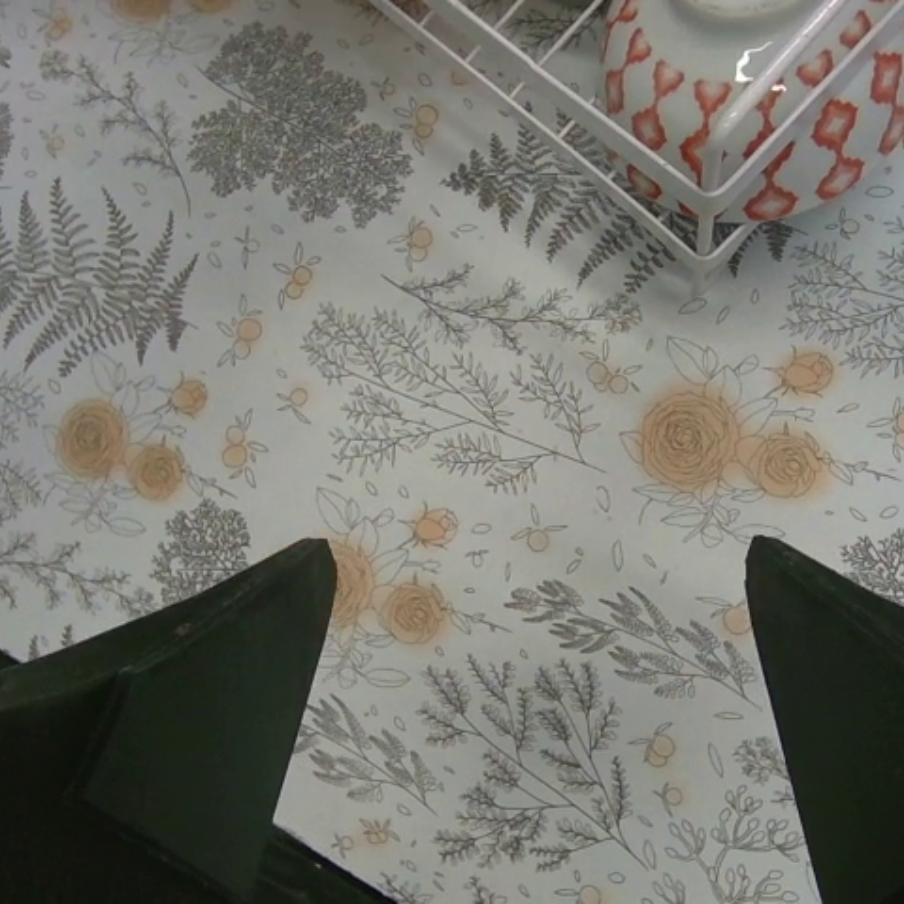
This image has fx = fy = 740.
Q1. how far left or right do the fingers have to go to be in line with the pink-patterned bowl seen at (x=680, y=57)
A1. 4.3 cm right

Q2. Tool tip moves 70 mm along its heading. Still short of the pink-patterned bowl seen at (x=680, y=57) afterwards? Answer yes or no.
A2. yes

